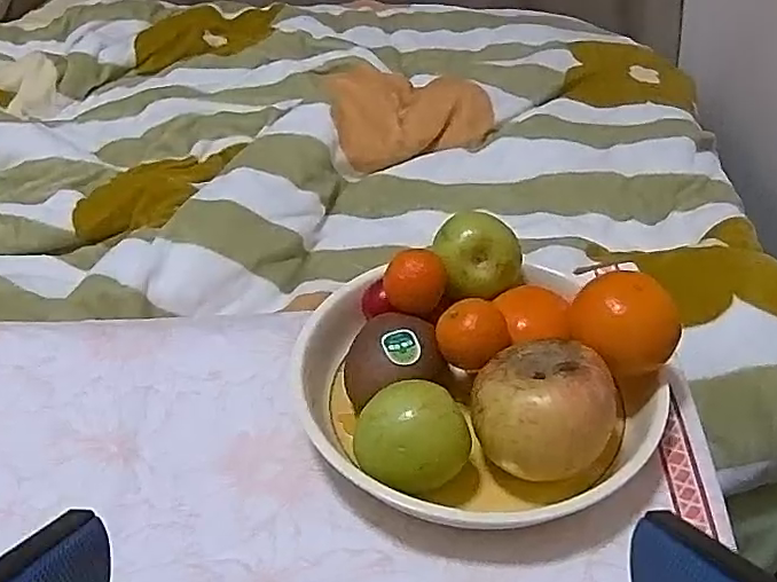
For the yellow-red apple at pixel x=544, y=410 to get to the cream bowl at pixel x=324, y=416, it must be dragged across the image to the left.
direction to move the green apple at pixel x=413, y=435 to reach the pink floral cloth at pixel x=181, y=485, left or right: left
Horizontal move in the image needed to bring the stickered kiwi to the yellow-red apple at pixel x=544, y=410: right.
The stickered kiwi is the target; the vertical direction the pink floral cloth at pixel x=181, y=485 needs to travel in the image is up.
